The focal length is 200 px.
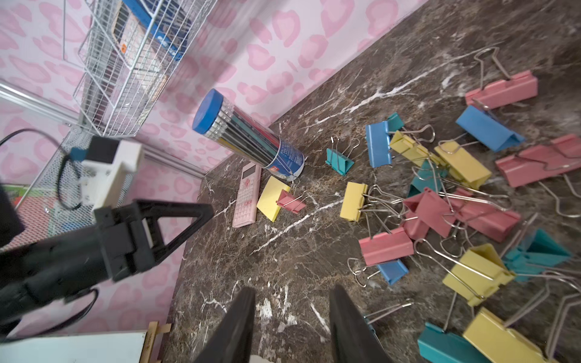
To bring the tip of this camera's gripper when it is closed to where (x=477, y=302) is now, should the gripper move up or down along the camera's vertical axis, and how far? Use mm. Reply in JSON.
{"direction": "down", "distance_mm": 45}

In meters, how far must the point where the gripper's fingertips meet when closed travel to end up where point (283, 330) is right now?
0.275

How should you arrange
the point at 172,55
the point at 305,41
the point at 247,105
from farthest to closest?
the point at 247,105, the point at 305,41, the point at 172,55

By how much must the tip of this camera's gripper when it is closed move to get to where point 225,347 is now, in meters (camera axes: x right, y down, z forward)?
(-0.019, -0.004, -0.034)

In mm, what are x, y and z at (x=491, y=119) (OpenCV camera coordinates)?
(201, -57, 200)

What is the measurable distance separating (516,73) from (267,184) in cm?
40.6

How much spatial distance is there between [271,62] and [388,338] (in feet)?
1.685

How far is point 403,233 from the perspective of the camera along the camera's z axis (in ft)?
0.748

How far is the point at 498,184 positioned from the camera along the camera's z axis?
0.200m

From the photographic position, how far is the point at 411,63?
1.037 feet

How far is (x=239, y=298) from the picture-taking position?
0.271 feet

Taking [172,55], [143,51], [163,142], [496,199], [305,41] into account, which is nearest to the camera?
[496,199]

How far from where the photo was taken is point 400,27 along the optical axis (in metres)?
0.356

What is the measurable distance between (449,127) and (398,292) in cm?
19.3

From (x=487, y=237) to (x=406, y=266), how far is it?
78 mm

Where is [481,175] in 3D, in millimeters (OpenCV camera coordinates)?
(184, -6, 193)

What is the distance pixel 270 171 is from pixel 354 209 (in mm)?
180

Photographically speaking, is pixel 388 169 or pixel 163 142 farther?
pixel 163 142

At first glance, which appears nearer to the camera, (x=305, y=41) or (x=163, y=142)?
(x=305, y=41)

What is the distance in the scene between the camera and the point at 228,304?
0.436 m

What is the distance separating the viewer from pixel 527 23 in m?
0.226

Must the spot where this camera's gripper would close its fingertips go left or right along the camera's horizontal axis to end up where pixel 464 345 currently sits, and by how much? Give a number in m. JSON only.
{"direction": "right", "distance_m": 0.151}

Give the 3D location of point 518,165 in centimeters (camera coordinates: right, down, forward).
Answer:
(20.6, -1.4, 18.1)

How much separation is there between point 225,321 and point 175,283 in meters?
0.801

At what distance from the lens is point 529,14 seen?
0.228 meters

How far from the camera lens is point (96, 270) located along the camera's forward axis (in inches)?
7.44
